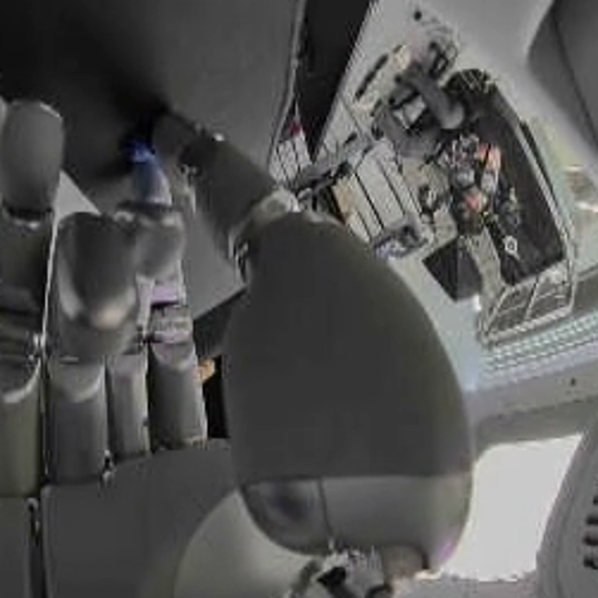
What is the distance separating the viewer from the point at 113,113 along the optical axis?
0.08 m

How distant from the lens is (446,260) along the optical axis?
2.87 metres

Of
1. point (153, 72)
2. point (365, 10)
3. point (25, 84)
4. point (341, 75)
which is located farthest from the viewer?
point (341, 75)

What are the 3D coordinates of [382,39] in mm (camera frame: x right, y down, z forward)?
(577, -1207, 1687)

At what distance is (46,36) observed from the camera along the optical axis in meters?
0.05

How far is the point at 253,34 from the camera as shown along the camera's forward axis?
94mm

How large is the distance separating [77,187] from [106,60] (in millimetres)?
47

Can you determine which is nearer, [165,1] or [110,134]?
[165,1]

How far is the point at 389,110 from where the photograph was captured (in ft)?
7.21

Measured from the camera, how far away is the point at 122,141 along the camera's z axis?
0.10 meters

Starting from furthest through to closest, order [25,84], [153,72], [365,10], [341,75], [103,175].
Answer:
[341,75] > [365,10] > [103,175] > [153,72] > [25,84]

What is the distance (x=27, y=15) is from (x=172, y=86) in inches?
2.12

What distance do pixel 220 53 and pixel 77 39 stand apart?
50 millimetres

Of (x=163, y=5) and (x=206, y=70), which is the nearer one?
(x=163, y=5)

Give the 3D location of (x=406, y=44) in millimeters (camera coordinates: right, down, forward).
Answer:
(789, -1287, 1839)

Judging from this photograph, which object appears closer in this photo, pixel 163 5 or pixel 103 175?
pixel 163 5

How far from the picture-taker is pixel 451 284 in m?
2.87

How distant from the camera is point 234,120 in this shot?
0.432ft

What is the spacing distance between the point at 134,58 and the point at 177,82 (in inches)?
0.81

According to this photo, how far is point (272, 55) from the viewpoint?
110 mm

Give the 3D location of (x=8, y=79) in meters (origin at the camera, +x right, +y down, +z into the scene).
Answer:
(-0.067, -0.042, 0.046)

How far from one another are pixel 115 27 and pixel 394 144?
7.796 ft
